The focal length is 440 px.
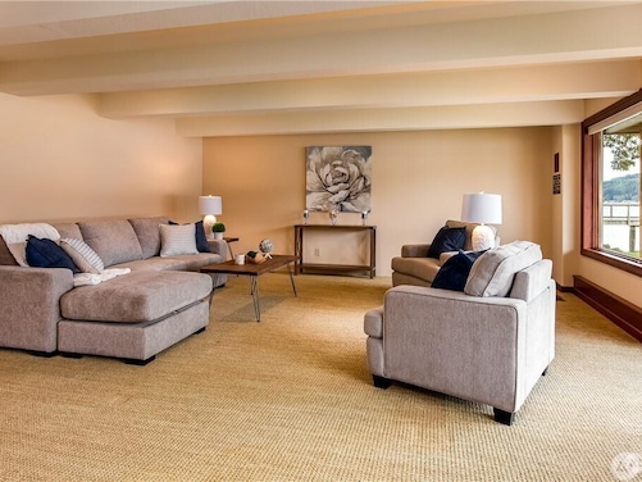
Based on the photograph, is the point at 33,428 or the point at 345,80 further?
the point at 345,80

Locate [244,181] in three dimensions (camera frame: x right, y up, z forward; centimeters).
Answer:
(-127, 99, 736)

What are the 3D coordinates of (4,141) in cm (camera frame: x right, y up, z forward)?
(-298, 93, 418)

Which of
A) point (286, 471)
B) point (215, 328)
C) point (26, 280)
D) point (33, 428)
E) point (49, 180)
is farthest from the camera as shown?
point (49, 180)

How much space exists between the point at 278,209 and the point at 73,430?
5310 mm

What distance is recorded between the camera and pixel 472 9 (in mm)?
2896

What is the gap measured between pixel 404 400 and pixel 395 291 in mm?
611

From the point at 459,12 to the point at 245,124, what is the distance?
3.90 m

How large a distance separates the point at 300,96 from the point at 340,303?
90.1 inches

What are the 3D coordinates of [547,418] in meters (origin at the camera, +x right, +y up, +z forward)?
(1.17, -0.92, 2.29)

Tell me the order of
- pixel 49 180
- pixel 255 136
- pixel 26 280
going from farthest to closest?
pixel 255 136 → pixel 49 180 → pixel 26 280

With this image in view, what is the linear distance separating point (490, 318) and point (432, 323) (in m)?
0.30

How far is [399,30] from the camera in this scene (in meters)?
3.27

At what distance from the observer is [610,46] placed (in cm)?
294

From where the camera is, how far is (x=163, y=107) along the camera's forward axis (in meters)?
5.13

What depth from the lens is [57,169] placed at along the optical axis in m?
4.75

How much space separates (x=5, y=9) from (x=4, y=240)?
5.81ft

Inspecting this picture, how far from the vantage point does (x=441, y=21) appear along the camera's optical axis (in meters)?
3.14

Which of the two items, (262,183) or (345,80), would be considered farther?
(262,183)

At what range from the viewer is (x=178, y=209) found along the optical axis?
7010mm

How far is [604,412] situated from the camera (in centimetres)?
236

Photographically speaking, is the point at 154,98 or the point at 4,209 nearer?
the point at 4,209

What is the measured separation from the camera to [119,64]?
378 cm
